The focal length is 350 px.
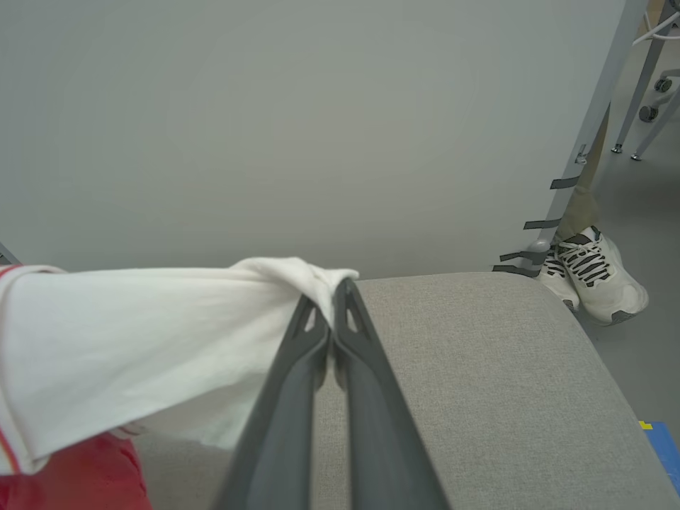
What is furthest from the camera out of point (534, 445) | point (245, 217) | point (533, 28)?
point (245, 217)

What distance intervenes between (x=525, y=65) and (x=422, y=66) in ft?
0.465

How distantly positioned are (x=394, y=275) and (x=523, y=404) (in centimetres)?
43.0

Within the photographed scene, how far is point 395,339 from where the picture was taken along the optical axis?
17.37 inches

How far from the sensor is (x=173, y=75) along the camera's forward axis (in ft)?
1.584

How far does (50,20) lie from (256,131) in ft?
1.014

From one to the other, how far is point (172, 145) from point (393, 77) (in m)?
0.369

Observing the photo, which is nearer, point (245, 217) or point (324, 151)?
point (324, 151)

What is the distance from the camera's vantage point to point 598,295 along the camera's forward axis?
78.3 cm

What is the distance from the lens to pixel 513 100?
0.521 meters

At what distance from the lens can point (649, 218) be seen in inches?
45.22

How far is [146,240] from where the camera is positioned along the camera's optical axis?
0.715m

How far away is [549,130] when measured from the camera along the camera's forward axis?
0.555 meters

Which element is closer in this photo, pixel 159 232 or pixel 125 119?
pixel 125 119

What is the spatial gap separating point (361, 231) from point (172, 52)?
435 mm

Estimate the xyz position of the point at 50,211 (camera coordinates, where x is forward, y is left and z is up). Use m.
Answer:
(0.659, 0.591, 0.089)

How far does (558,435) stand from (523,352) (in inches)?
3.69

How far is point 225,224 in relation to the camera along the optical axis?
2.242ft

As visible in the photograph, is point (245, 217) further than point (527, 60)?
Yes

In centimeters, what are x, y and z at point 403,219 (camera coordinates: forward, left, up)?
(68.0, -12.1, 6.8)

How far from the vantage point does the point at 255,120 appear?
21.05 inches

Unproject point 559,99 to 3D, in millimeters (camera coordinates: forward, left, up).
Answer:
(520, -322, 229)

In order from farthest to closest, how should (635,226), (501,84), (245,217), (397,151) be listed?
(635,226) → (245,217) → (397,151) → (501,84)
